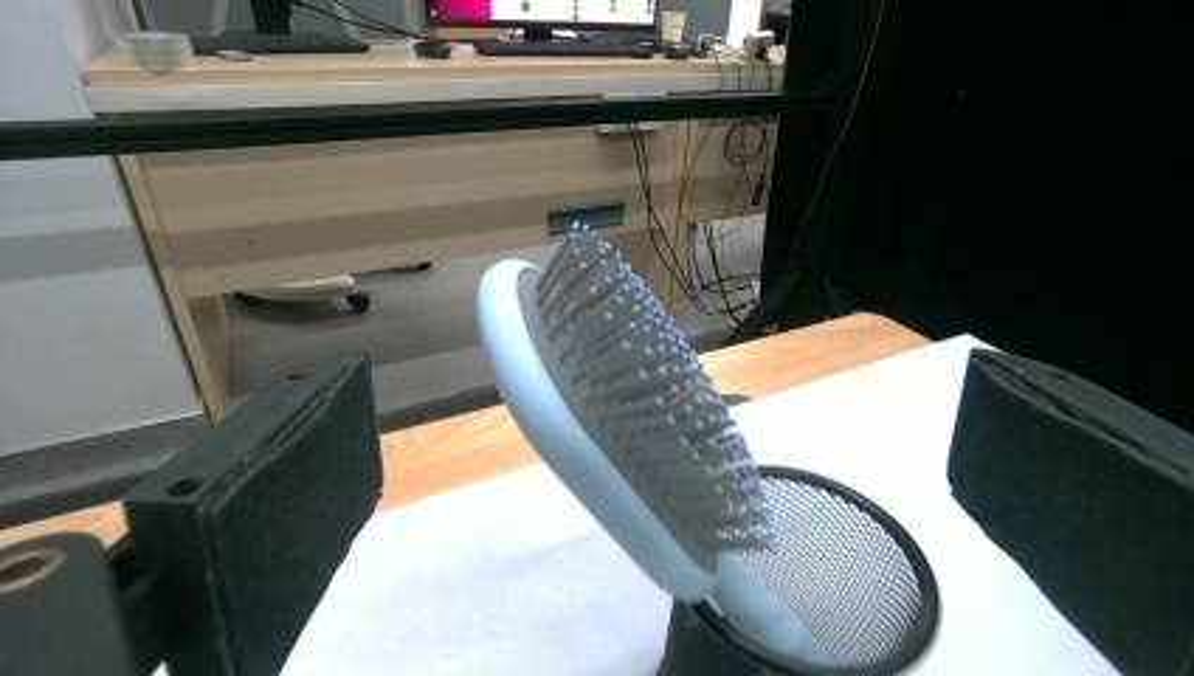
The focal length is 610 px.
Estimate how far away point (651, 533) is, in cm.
15.7
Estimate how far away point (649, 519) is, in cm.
15.5
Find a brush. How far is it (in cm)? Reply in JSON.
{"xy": [612, 398], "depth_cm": 14.7}
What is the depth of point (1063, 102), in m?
1.092
